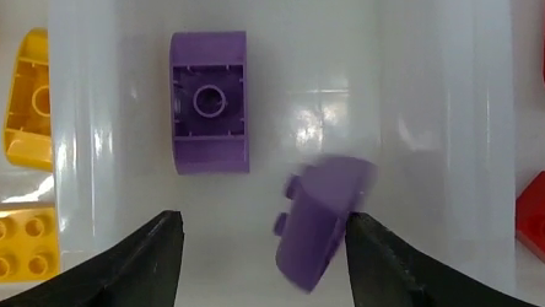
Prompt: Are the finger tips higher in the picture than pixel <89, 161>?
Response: No.

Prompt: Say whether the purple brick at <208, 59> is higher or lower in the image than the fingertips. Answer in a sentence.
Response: The purple brick at <208, 59> is higher in the image.

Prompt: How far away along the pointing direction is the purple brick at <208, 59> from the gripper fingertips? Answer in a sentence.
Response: Ignoring sideways offset, the purple brick at <208, 59> is ahead of the fingertips along the gripper's axis by 0.080 meters.

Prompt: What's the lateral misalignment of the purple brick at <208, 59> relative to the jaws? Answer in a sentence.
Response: To be in line with the purple brick at <208, 59>, the fingertips should slide 0.023 meters left.

